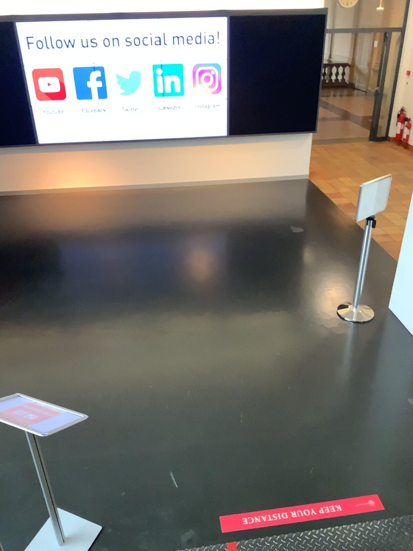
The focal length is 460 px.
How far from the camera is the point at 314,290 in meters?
4.90

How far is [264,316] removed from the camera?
4.50 metres

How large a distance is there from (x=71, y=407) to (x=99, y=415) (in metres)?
0.23

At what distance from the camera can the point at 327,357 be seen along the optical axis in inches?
156

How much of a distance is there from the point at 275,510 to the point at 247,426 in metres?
0.65

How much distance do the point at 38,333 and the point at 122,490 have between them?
195 centimetres

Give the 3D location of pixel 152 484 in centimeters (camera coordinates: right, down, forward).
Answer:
(-33, 136, 290)

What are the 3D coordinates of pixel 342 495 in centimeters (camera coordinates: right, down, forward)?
(84, 138, 281)

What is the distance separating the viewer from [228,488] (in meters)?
2.86

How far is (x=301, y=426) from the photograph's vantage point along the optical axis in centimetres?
329

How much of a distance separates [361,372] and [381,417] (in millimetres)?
486

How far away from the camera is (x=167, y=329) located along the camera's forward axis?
171 inches

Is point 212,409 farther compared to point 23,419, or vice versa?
point 212,409

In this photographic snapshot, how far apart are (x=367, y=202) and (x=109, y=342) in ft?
8.76

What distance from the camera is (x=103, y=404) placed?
11.5 ft

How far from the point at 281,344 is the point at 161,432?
4.62 feet

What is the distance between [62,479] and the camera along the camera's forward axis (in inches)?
115

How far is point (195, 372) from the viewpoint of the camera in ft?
12.5

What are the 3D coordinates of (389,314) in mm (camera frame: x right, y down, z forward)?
(1795, 437, 4473)
